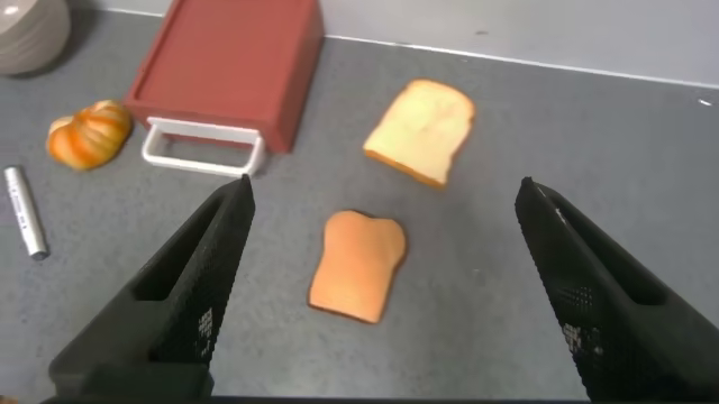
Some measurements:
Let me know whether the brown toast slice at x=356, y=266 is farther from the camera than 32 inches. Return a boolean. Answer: False
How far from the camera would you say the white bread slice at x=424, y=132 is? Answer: About 17.9 inches.
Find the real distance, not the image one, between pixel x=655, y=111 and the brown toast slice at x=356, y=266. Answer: About 16.9 inches.
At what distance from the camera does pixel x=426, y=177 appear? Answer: About 17.2 inches.
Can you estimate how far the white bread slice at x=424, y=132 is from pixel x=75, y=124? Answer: About 17.6 inches.
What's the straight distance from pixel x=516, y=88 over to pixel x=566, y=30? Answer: About 3.3 inches.
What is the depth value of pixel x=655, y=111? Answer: About 18.1 inches.
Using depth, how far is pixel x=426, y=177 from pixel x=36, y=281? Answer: About 19.5 inches.
